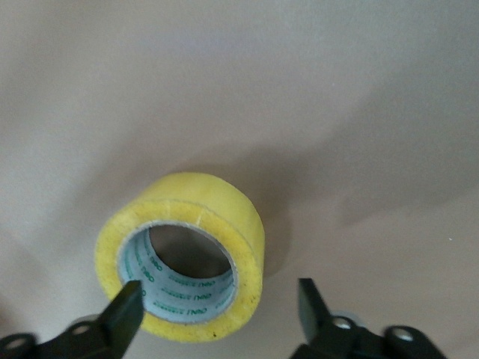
**Determine if the end effector, advanced 1 cm along its pointing direction, would still be short of the tape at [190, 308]. Reply YES or NO.**
YES

**In the wrist camera image, what side-to-side and up-down translation aligns the tool tip with the tape?**
left: 2.2 cm, then down: 2.6 cm

